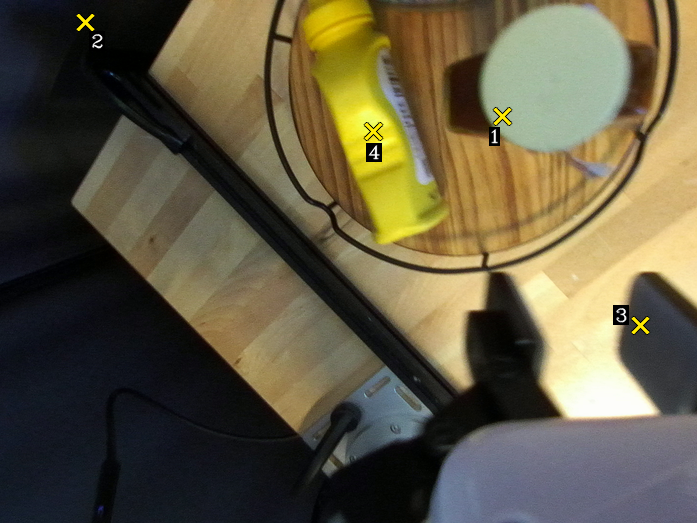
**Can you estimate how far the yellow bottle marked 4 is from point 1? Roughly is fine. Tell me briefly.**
The Euclidean distance from point 1 to the yellow bottle marked 4 measures 15 cm.

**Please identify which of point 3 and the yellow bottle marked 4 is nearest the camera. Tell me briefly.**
For point 3 versus the yellow bottle marked 4, closer to the camera is point 3.

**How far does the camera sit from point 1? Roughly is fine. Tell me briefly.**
Point 1 lies at roughly 13 cm from the camera.

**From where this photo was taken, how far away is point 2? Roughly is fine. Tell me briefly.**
The distance between the lens and point 2 is 52 cm.

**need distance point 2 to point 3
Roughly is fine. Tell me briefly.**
Measured point to point, point 2 and point 3 are 58 cm apart.

